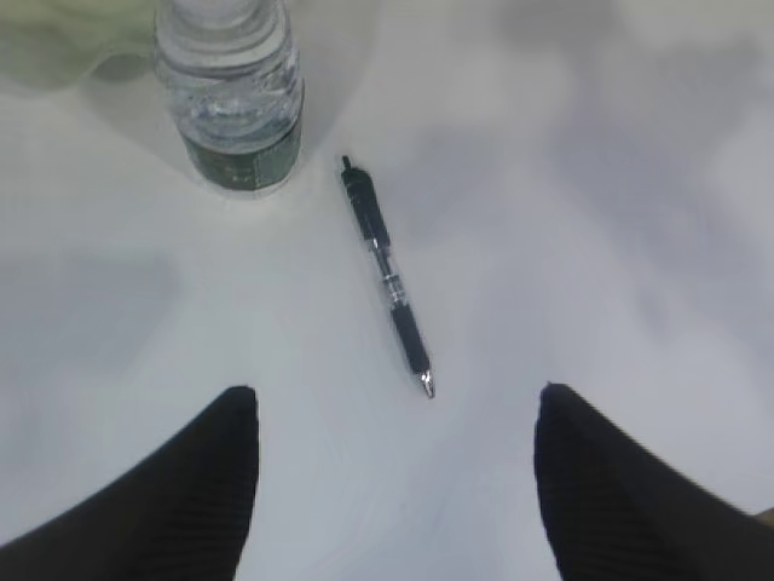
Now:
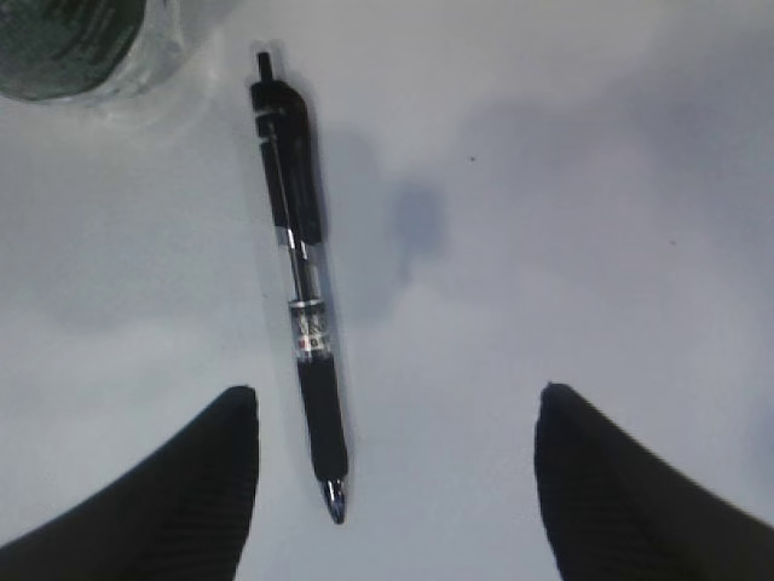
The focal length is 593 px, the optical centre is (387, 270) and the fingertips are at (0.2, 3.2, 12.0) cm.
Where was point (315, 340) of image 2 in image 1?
[398, 294]
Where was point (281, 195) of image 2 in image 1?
[365, 222]
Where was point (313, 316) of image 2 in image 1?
[395, 282]
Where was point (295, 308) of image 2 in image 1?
[385, 280]
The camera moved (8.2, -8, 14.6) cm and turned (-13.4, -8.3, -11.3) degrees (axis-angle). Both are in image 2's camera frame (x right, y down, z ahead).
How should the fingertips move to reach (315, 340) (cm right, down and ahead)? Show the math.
In image 1: (398, 294)
Lens distortion: small
Without the rotation = (398, 294) rotated by (13.4, 8.3, 11.3) degrees = (494, 164)
Shift in x = 494 - 315 = 179 px
Pixels from centre = 494 - 387 = 107 px
Depth = (focal length × move right - pixels from centre × move ahead) / shift = (593 × 8.2 - 107 × 14.6) / 179 = (4862.6 - 1562.2) / 179 = 3300.4 / 179 = 18.4 cm
Right of the camera = (x - centre x) × depth / focal length = (315 - 387) × 18.4 / 593 = -2.2 cm
Down from the camera = (y - centre y) × depth / focal length = (340 - 270) × 18.4 / 593 = 2.2 cm
Offset = (right, down, depth) - fingertips = (-2.2, 2.2, 18.4) - (0.2, 3.2, 12.0) = (-2.4, -1.0, 6.4) cm
Between the fingers? no
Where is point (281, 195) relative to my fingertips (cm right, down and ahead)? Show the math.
In image 1: (365, 222)
Lens distortion: small
Without the rotation = (365, 222) rotated by (13.4, 8.3, 11.3) degrees = (477, 82)
Shift in x = 477 - 281 = 196 px
Pixels from centre = 477 - 387 = 90 px
Depth = (focal length × move right - pixels from centre × move ahead) / shift = (593 × 8.2 - 90 × 14.6) / 196 = (4862.6 - 1314) / 196 = 3548.6 / 196 = 18.1 cm
Right of the camera = (x - centre x) × depth / focal length = (281 - 387) × 18.1 / 593 = -3.2 cm
Down from the camera = (y - centre y) × depth / focal length = (195 - 270) × 18.1 / 593 = -2.3 cm
Offset = (right, down, depth) - fingertips = (-3.2, -2.3, 18.1) - (0.2, 3.2, 12.0) = (-3.4, -5.5, 6.1) cm
Between the fingers? no
